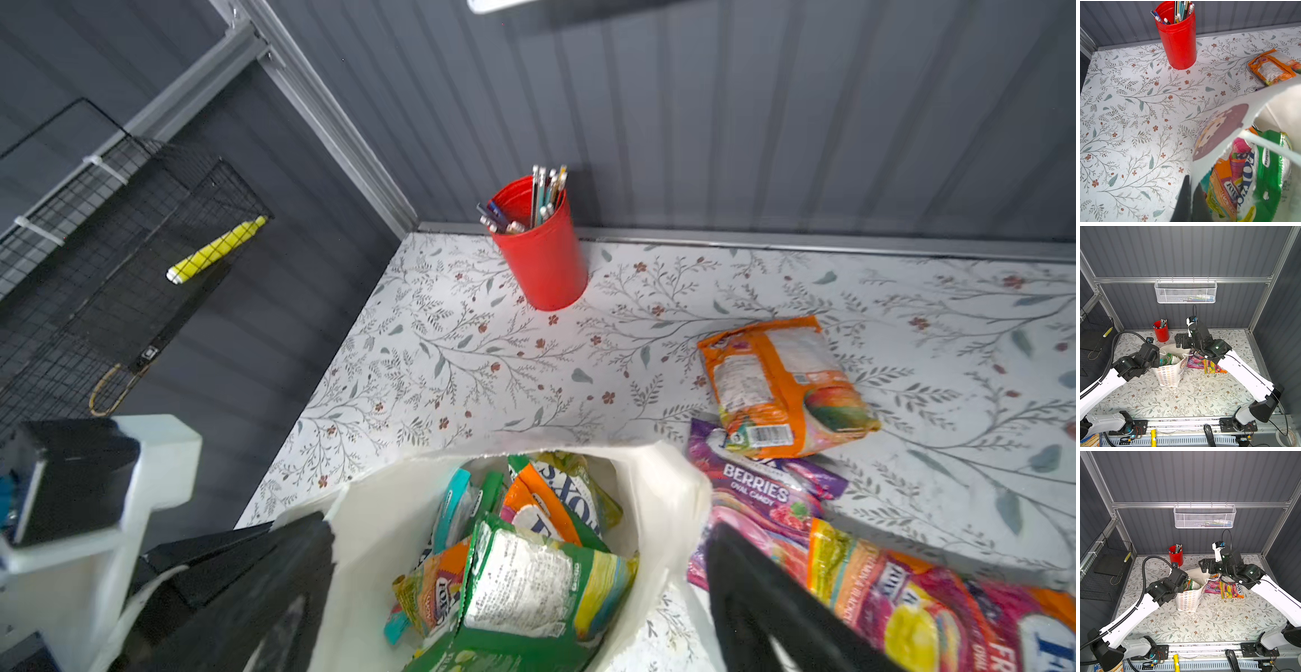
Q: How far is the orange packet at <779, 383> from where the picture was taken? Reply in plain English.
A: 14.7 inches from the camera.
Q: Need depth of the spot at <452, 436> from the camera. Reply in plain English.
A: Close to 20.8 inches.
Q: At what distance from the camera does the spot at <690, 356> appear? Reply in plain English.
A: 18.3 inches or so.
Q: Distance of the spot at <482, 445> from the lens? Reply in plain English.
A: Estimated at 19.8 inches.
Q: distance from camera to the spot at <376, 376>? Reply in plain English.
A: Somewhere near 25.0 inches.
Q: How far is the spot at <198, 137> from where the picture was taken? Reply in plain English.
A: Looks like 20.4 inches.
